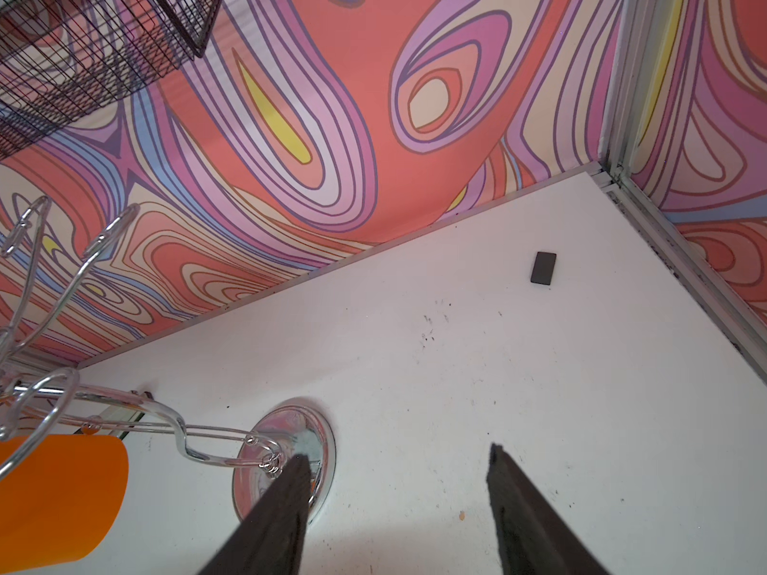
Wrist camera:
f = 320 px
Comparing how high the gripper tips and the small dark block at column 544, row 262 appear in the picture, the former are lower.
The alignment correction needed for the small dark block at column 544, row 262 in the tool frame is 21.5 centimeters to the right and 8.5 centimeters down.
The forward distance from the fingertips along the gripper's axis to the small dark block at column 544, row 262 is 35.0 centimeters.
